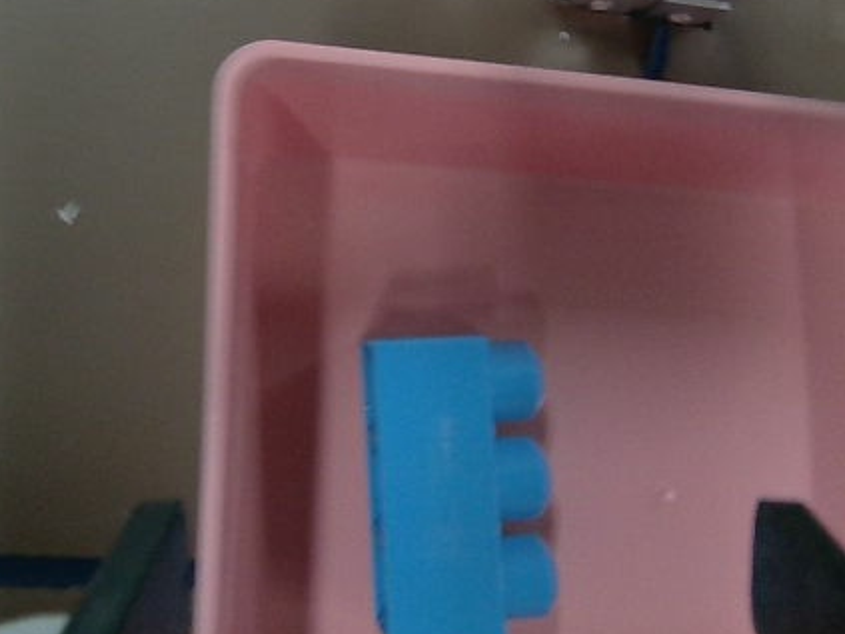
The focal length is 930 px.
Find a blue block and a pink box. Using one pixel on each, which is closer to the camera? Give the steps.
Blue block: at (450, 483), depth ≈ 28.9 cm
Pink box: at (774, 297), depth ≈ 35.5 cm
Comparison: 28.9 < 35.5
Answer: blue block
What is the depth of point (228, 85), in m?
0.224
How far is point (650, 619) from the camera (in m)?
0.331
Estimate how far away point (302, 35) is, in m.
0.334
